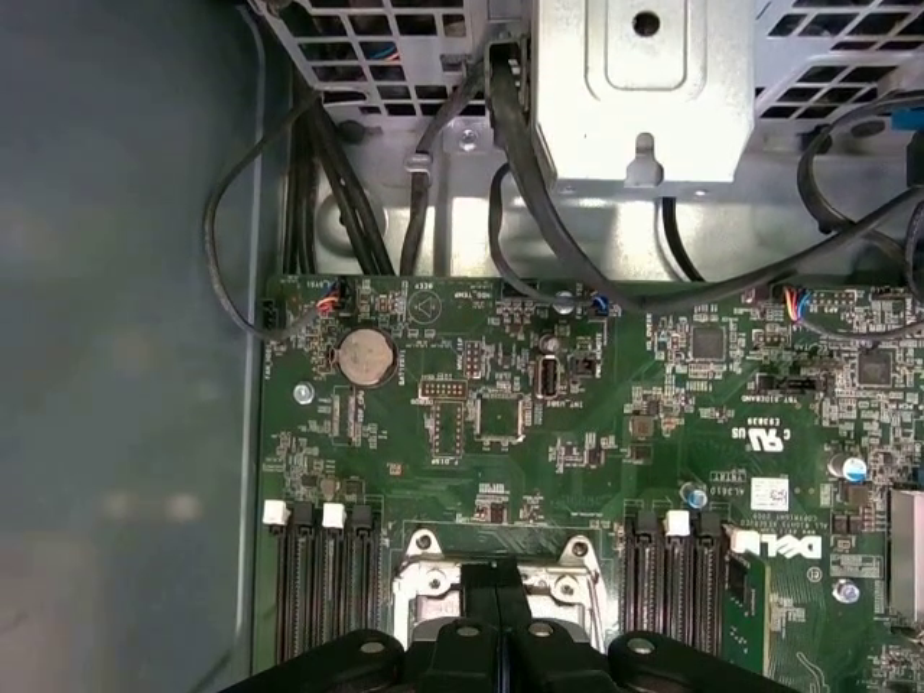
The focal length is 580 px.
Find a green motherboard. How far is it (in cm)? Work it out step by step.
Position in the image: (485, 417)
Endpoints: (260, 469), (889, 495)
Apparent size = sqrt((889 - 260)^2 + (495 - 469)^2) = 630 px
True size ≈ 22.5 cm
Distance = focal length * true size / apparent size = 580 * 22.5 / 630 = 20.7 cm
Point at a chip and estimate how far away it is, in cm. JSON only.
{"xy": [708, 340], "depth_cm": 20.4}
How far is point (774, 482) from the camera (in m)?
0.201
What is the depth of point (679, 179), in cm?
12.7
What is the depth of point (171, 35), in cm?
15.4
